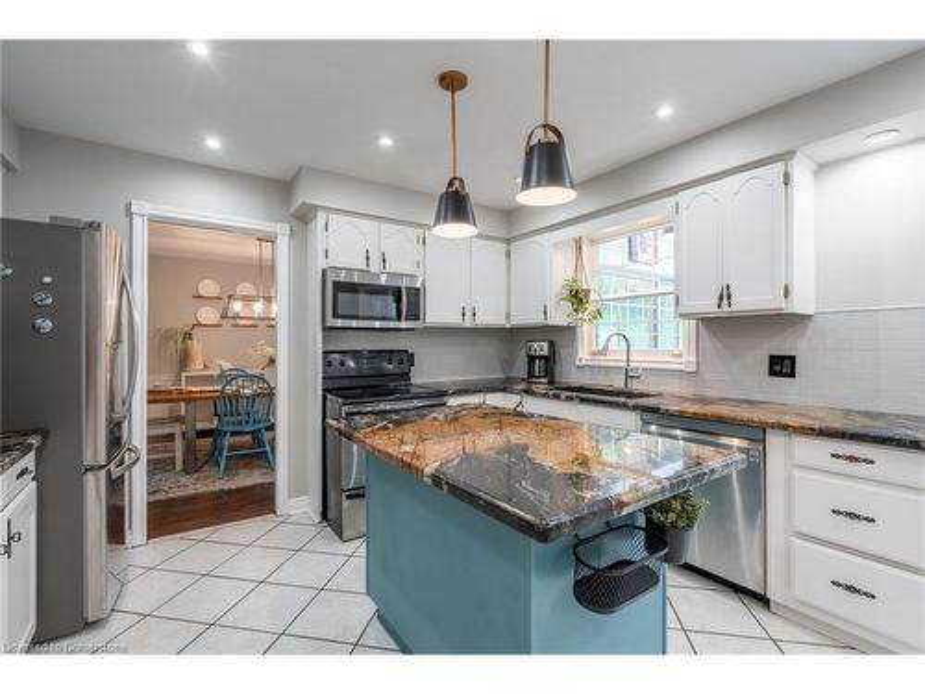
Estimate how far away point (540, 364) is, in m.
3.977
